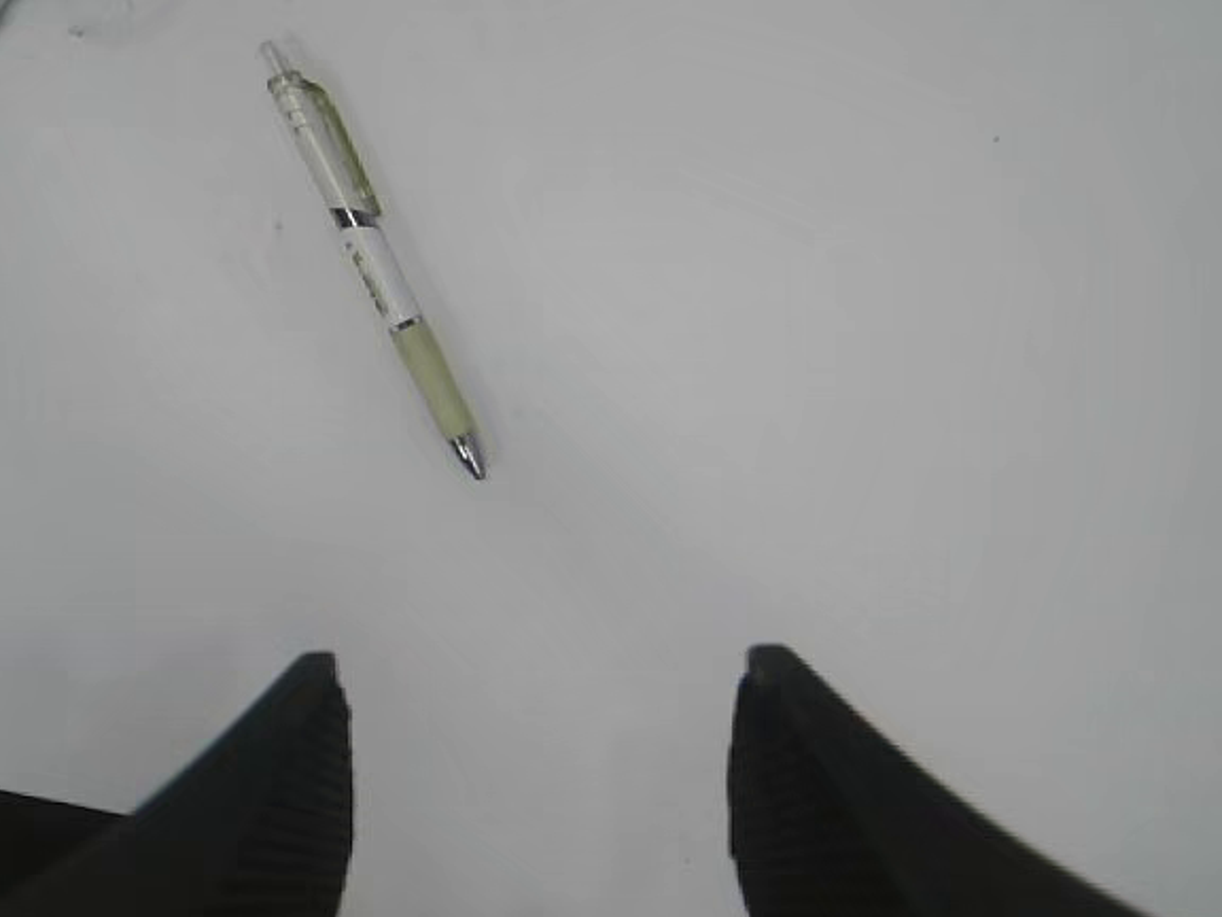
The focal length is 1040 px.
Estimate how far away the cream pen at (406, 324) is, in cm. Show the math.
Physical span: about 14.5 cm
Edges: (283, 56), (478, 478)
Apparent span = sqrt((478 - 283)^2 + (478 - 56)^2) = 465 px
Distance from the camera = focal length * physical span / apparent span = 1040 * 14.5 / 465 = 32.4 cm
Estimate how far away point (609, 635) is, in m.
0.347
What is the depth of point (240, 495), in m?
0.333
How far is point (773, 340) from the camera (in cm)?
34.9
